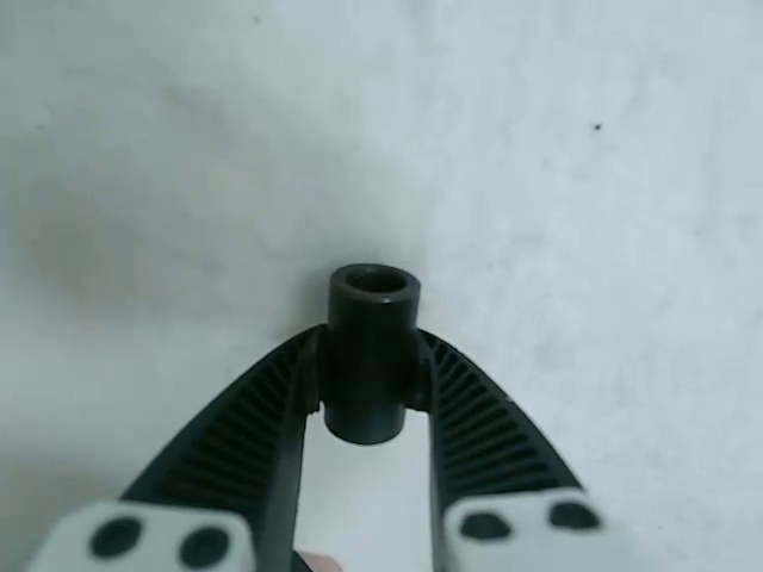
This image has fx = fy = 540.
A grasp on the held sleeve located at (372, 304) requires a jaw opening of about 2.2cm.
